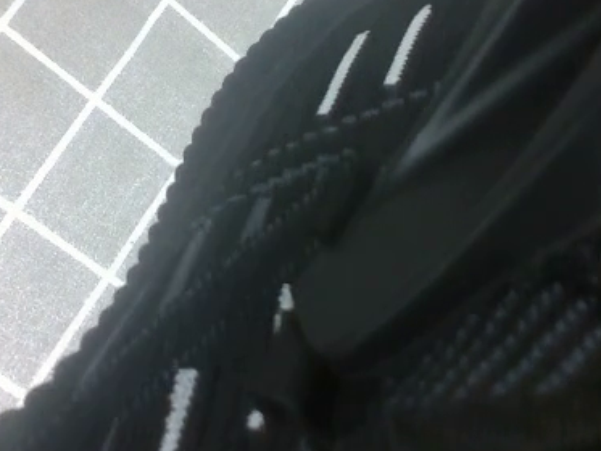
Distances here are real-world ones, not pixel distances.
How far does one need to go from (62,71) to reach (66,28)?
0.051ft

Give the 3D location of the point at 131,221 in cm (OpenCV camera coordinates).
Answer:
(-6.0, -0.1, 34.2)

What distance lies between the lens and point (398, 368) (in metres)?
0.113

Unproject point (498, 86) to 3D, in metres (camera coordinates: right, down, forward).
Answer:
(0.025, -0.018, 0.123)

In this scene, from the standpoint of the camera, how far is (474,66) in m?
0.124

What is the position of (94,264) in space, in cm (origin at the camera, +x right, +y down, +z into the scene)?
(-7.2, 1.4, 33.4)

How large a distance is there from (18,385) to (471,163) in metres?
0.237

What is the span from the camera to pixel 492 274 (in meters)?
0.109

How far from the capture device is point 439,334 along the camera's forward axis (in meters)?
0.112

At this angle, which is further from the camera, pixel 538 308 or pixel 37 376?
pixel 37 376

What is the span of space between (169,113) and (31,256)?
7.2 centimetres

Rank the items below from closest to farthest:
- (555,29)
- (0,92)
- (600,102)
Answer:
(600,102), (555,29), (0,92)

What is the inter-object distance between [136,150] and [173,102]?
2.3cm

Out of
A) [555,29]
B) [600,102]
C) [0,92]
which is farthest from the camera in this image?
[0,92]

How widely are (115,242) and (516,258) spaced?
0.247 metres

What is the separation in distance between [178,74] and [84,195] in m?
0.058

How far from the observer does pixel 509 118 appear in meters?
0.122

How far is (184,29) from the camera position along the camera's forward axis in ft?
1.168

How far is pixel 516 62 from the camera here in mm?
123

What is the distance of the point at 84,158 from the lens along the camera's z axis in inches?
13.16

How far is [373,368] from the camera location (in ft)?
0.373

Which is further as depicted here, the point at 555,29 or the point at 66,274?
the point at 66,274
